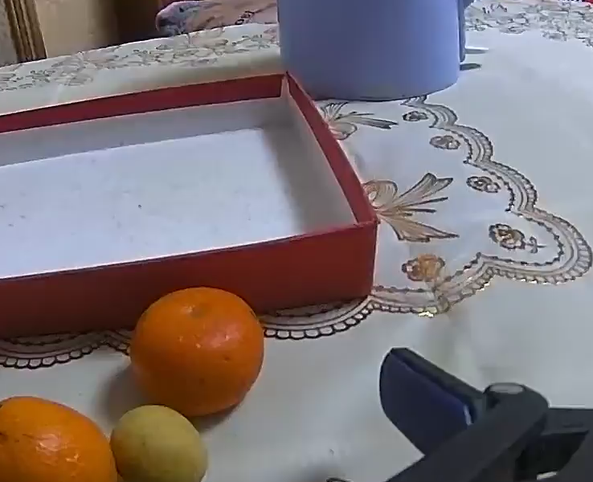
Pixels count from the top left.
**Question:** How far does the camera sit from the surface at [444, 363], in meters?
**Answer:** 0.203 m from the camera.

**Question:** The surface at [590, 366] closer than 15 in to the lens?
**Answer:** yes

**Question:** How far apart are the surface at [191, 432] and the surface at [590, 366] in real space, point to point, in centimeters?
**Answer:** Best guess: 14.0 cm.

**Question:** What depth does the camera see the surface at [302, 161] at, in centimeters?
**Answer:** 33.8 cm.

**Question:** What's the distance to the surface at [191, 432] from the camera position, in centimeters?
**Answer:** The depth is 16.4 cm.

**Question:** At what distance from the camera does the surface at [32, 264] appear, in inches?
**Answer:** 10.6 in, roughly.

